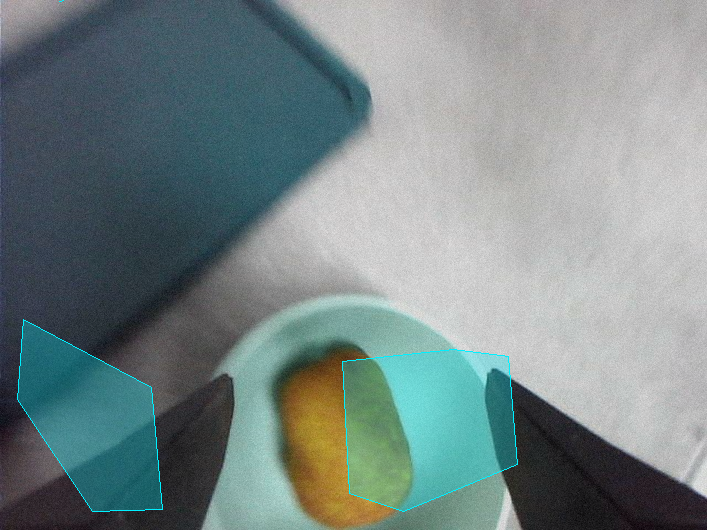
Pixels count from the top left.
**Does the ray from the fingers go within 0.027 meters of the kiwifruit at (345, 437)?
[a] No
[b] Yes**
a

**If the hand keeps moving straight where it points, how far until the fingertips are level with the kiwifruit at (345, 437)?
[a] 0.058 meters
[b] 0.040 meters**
a

